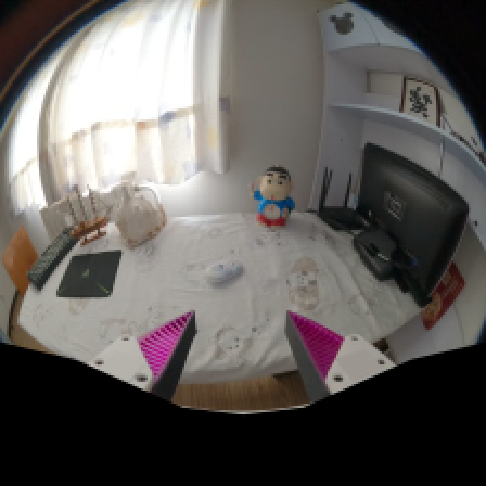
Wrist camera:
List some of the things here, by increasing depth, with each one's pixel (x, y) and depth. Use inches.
- white computer mouse: [220, 272], 19.3 in
- wooden model ship: [87, 231], 21.3 in
- cartoon boy figurine: [276, 205], 25.9 in

